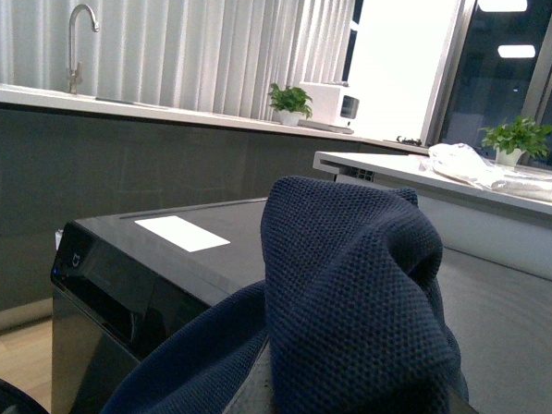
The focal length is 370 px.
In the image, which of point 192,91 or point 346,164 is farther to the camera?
point 192,91

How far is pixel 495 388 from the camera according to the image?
29.4cm

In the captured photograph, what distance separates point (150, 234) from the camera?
46.3cm

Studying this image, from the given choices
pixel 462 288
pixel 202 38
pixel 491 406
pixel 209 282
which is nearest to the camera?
pixel 491 406

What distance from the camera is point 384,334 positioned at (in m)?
0.06

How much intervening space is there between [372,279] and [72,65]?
5.917 ft

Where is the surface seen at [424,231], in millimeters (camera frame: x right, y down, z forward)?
(32, 5, 78)

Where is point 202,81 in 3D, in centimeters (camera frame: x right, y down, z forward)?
(-44.3, -75.1, 221.6)

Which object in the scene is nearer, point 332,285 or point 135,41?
point 332,285

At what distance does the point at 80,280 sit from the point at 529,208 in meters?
0.68

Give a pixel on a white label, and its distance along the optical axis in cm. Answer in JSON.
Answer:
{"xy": [182, 233], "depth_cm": 49.1}

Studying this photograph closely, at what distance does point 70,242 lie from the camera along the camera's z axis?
44.1 cm

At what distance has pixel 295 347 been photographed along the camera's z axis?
0.207ft

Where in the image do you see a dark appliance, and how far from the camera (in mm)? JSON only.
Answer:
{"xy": [109, 270], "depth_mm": 404}

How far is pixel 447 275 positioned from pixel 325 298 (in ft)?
1.80

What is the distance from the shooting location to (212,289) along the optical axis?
1.184 ft

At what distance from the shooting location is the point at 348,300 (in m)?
0.06

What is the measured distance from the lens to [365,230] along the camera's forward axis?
0.07m

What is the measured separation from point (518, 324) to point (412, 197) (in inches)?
17.37
